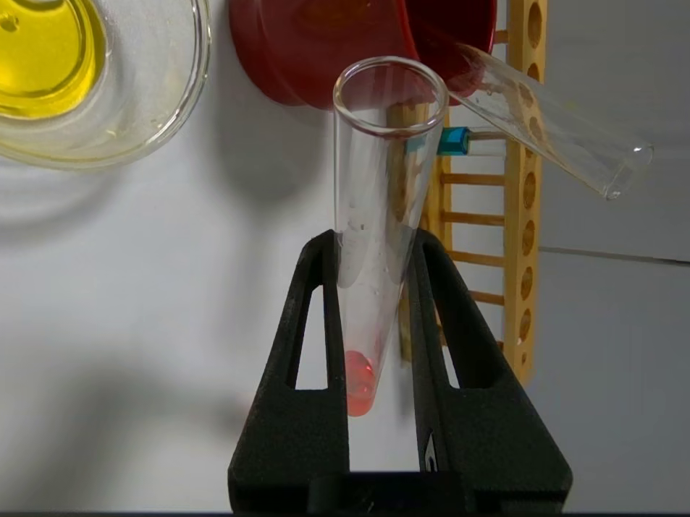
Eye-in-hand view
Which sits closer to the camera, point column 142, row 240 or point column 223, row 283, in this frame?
point column 142, row 240
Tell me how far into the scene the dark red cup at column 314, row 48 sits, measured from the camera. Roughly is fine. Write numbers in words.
seven inches
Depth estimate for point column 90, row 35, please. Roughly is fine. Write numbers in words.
six inches
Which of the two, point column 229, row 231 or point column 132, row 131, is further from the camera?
point column 229, row 231
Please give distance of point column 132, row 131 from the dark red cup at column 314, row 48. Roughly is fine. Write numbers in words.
three inches
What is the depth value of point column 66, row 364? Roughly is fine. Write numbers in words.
six inches
